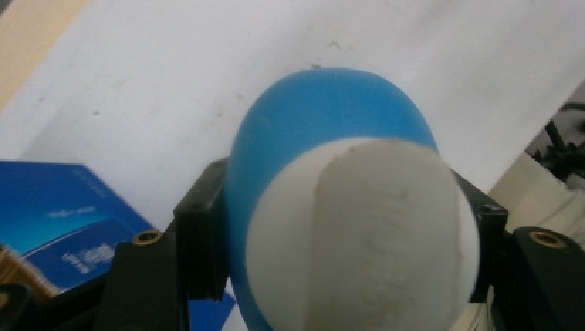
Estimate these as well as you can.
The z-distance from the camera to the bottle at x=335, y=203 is 5.9 cm.
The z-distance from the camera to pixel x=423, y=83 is 34.5 cm.
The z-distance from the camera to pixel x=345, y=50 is 34.9 cm.
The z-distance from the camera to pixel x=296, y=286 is 6.1 cm.
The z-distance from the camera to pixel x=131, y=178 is 36.0 cm.
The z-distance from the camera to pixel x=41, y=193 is 27.0 cm.
